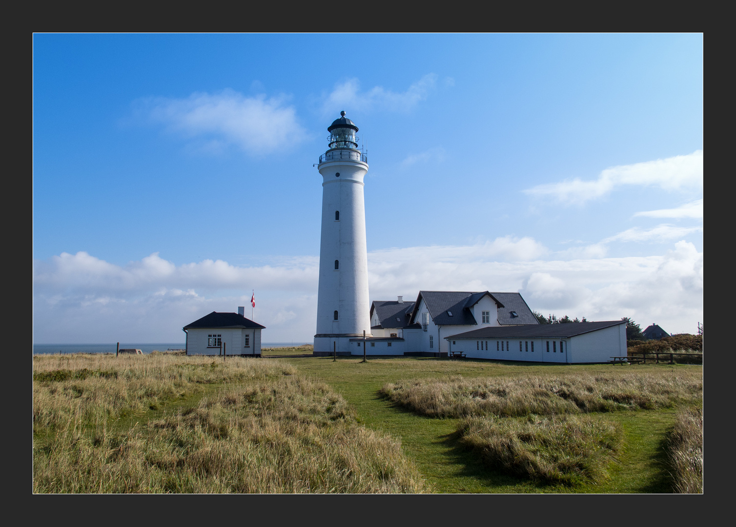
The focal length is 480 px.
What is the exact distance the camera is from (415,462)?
8641 mm

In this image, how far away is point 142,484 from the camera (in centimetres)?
696

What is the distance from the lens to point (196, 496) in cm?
579

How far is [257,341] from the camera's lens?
143 ft

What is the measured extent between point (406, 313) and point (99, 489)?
4976 cm

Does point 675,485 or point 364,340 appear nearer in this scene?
point 675,485

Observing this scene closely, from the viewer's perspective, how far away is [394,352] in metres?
46.8

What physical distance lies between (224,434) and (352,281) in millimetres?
33200

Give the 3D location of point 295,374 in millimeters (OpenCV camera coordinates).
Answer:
(-3516, 5386, 23172)

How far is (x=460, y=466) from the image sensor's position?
27.9 feet

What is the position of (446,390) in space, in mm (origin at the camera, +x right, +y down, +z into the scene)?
(2547, 4093, 15438)

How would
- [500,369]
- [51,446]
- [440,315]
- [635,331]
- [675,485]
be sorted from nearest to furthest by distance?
[675,485], [51,446], [500,369], [440,315], [635,331]

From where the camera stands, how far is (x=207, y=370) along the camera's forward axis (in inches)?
914

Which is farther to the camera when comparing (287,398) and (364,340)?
(364,340)

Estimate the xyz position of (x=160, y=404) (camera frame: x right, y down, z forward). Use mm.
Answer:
(-6420, 4353, 14766)

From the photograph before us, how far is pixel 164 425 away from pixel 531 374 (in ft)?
56.1

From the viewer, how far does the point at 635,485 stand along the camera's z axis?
24.3 ft

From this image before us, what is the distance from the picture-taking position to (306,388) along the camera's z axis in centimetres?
1667

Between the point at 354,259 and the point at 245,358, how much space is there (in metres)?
14.1

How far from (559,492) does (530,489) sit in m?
0.42

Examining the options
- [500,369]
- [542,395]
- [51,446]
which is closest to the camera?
[51,446]

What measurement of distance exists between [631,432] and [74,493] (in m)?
10.7

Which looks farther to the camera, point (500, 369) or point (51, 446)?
point (500, 369)
